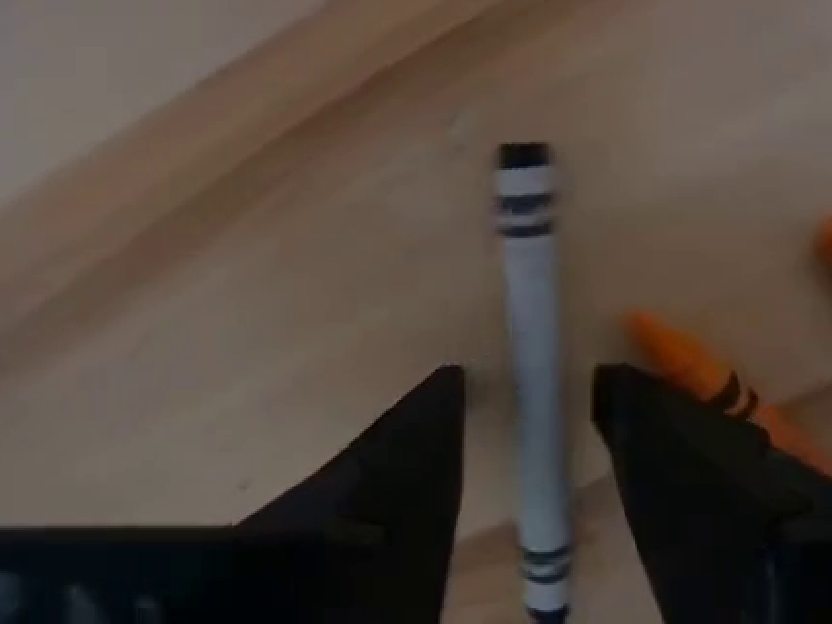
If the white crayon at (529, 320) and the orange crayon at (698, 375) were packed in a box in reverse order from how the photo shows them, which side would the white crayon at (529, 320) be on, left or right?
right
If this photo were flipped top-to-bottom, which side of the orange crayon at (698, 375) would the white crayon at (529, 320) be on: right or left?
left
